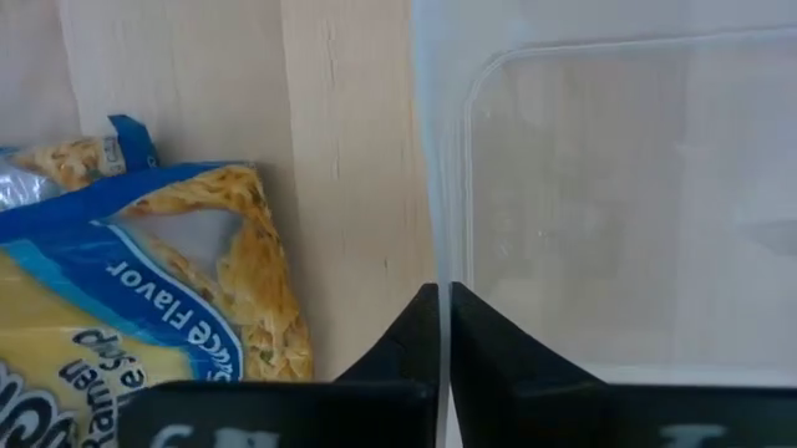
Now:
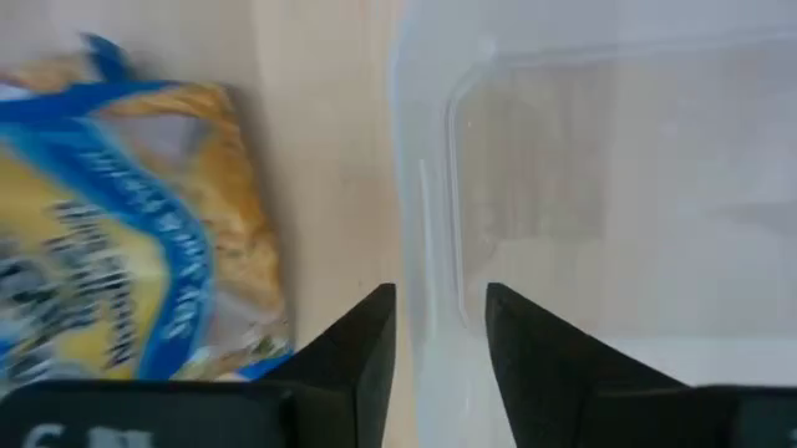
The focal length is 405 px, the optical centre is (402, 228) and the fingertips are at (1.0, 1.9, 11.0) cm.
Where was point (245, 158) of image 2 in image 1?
[278, 247]
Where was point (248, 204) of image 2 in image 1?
[281, 297]
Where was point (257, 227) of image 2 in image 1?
[290, 322]
